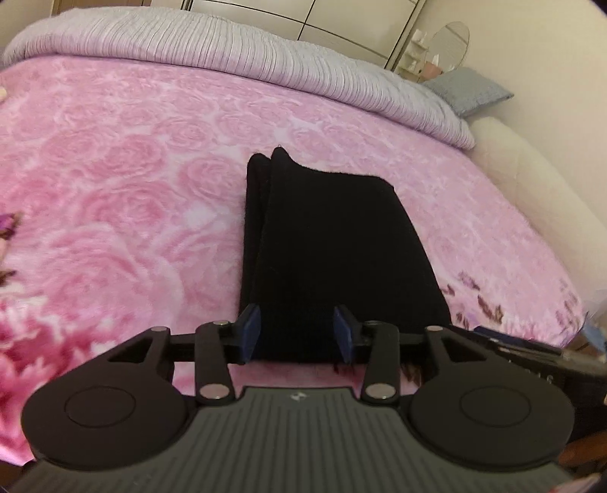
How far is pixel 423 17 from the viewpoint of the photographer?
1.656 metres

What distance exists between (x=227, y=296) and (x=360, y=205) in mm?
170

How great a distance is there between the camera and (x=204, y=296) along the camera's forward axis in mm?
219

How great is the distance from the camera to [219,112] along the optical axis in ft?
1.696

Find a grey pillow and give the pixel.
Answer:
[470,95]

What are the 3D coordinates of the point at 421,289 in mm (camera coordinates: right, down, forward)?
(116, 47, 243)

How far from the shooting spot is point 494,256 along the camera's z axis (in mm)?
497

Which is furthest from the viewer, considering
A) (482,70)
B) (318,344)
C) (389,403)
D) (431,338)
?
(482,70)

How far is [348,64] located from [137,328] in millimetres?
1091

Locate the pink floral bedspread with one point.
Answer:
(114,197)

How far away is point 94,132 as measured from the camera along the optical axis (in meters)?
0.333

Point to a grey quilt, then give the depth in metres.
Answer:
[228, 49], 0.699 metres

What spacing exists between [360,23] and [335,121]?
184.2 centimetres

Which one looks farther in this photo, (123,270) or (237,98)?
(237,98)

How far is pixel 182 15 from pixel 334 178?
0.989 m

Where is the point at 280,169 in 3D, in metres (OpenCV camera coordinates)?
(-0.018, -0.075, 0.292)

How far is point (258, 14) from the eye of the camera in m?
1.592

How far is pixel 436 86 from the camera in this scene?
120.4 centimetres

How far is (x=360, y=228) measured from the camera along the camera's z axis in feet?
0.892

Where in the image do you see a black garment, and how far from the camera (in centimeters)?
[334, 250], 23.7 centimeters

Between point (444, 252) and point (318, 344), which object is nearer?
point (318, 344)
